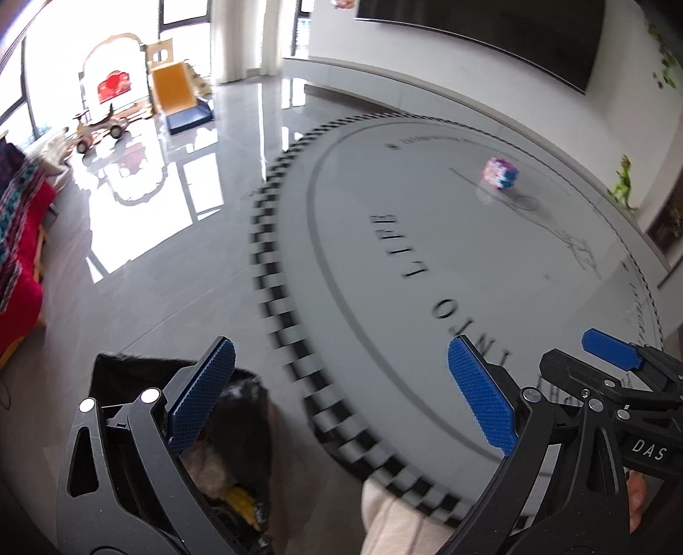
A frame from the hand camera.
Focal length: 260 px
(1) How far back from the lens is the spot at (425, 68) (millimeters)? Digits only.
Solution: 1321
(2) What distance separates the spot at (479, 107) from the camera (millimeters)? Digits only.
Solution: 1099
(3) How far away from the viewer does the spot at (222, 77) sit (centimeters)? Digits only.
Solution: 230.6
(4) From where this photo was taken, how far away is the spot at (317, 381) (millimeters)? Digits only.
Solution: 156
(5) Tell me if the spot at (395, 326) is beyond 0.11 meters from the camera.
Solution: yep
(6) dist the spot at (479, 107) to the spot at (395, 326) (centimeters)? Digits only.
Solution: 149.9
